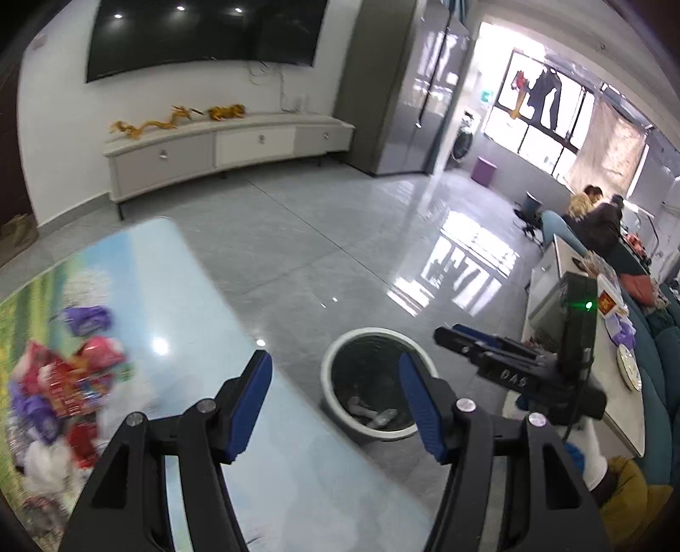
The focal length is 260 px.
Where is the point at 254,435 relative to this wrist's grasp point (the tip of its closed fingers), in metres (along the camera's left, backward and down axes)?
(0.074, -0.070, 0.100)

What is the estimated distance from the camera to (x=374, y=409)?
2.043ft

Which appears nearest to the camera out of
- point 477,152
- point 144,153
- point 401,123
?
point 144,153

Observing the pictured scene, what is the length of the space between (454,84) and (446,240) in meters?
1.813

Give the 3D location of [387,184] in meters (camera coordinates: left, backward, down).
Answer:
(-0.430, -2.022, -0.842)

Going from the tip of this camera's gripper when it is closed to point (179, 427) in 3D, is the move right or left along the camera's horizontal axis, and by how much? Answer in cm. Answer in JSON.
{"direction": "left", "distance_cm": 4.7}

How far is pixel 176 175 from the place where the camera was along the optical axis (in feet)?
3.827

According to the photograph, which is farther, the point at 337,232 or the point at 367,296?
the point at 337,232

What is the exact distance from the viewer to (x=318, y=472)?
7.40 inches

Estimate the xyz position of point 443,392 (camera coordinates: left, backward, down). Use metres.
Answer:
(-0.038, -0.082, 0.038)

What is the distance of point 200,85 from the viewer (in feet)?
3.546

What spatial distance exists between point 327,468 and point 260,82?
2.028 meters

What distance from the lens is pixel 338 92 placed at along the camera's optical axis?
183.6cm

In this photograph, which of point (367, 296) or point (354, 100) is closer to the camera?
point (367, 296)

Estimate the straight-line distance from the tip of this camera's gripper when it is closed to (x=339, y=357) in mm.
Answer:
441

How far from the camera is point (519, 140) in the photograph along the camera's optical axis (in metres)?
2.618

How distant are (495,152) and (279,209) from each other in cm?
343.0

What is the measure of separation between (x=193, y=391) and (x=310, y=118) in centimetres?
200.1

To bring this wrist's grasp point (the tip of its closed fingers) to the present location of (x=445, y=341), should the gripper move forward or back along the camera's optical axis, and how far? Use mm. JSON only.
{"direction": "forward", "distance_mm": 79}

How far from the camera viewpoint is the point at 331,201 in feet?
5.146

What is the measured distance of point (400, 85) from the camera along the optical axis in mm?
1469

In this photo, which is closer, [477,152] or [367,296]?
[367,296]

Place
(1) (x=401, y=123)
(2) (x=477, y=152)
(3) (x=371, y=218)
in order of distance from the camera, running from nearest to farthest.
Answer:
(3) (x=371, y=218) < (1) (x=401, y=123) < (2) (x=477, y=152)

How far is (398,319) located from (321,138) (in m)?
1.520

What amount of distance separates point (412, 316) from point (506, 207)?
280.4 cm

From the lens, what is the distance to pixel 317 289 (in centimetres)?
100.8

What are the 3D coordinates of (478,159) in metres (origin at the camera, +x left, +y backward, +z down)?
(-2.025, -2.992, -1.807)
